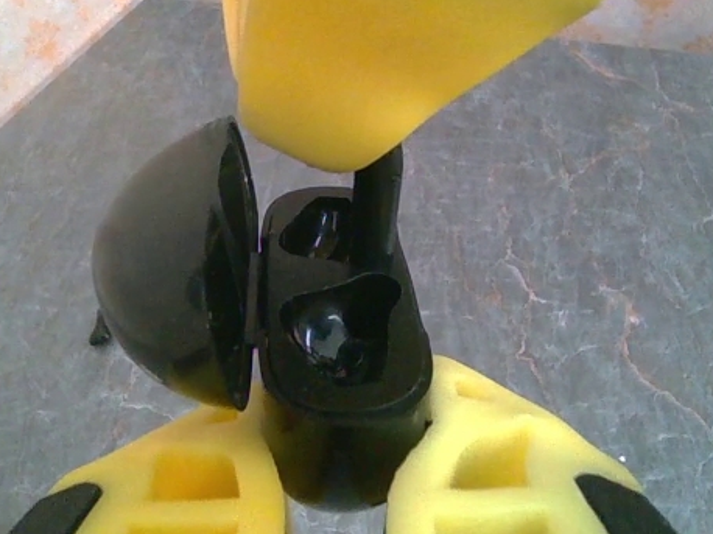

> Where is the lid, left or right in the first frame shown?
Left.
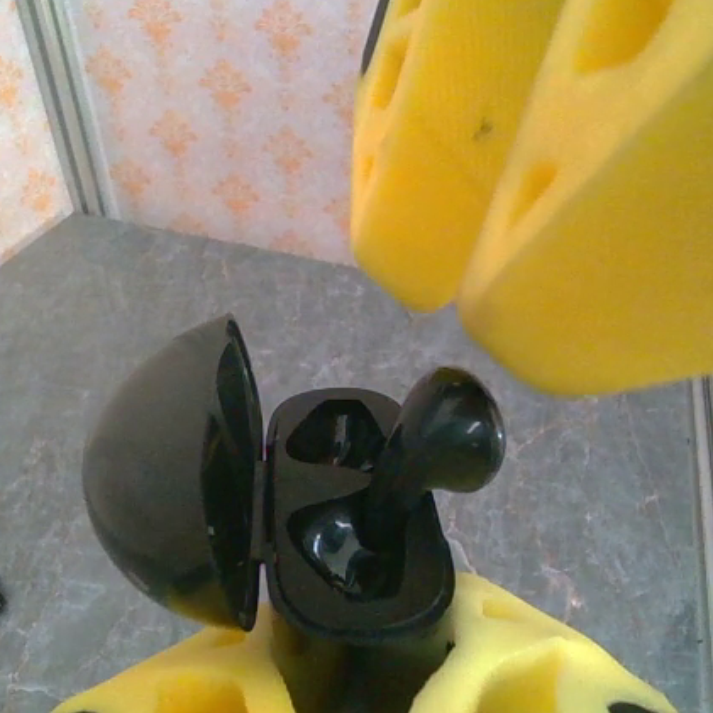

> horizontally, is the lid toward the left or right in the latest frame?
Left.
